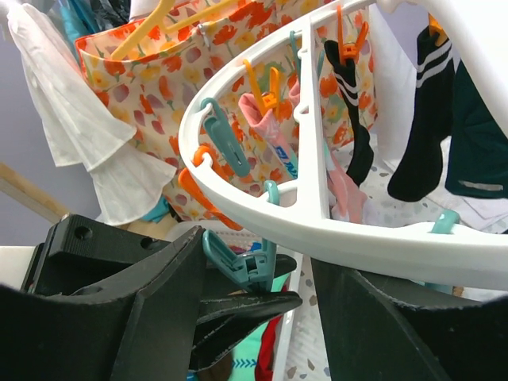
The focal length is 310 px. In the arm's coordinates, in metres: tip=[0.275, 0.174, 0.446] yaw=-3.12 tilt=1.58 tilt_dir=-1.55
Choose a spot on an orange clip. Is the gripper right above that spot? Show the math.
Orange clip: pixel (198, 156)
Spot straight below the gripper: (257, 232)
Offset right in the image ≈ -0.024 m
Offset up in the image ≈ 0.034 m
Image right, in the arm's axes = (cos(yaw), sin(yaw)) = (cos(-3.12), sin(-3.12)) = (-1.000, -0.022)
Image up, in the arm's axes = (-sin(yaw), cos(yaw)) = (0.022, -1.000)
Move = offset right * image right + offset up * image up = -0.024 * (-1.000, -0.022) + 0.034 * (0.022, -1.000) = (0.025, -0.033) m
Goal = tip + move = (0.275, 0.174) + (0.025, -0.033) = (0.300, 0.141) m
Distance to move = sqrt(0.025^2 + (-0.033)^2) = 0.041 m
Lined up (within 0.02 m)? 0.041 >= 0.02, so no
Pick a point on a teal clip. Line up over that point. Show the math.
Teal clip: pixel (251, 270)
Spot straight below the gripper: (257, 232)
Offset right in the image ≈ -0.008 m
Offset up in the image ≈ -0.010 m
Image right, in the arm's axes = (cos(yaw), sin(yaw)) = (cos(-3.12), sin(-3.12)) = (-1.000, -0.022)
Image up, in the arm's axes = (-sin(yaw), cos(yaw)) = (0.022, -1.000)
Move = offset right * image right + offset up * image up = -0.008 * (-1.000, -0.022) + (-0.010) * (0.022, -1.000) = (0.008, 0.010) m
Goal = tip + move = (0.275, 0.174) + (0.008, 0.010) = (0.283, 0.184) m
Distance to move = sqrt(0.008^2 + 0.010^2) = 0.013 m
Lined up before moving (within 0.02 m)? 0.013 < 0.02, so yes
